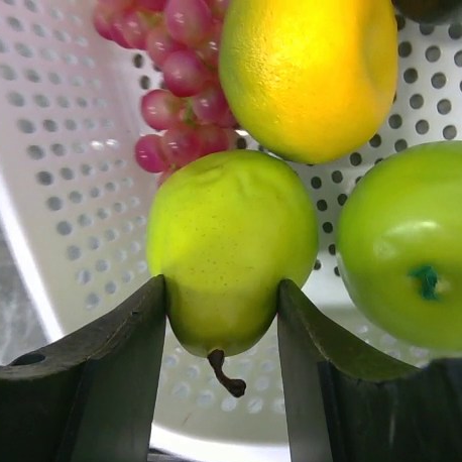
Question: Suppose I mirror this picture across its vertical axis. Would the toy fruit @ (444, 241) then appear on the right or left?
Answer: left

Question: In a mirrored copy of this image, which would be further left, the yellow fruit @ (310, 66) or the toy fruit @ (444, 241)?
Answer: the toy fruit

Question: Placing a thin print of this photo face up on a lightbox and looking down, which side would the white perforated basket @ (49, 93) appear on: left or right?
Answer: left

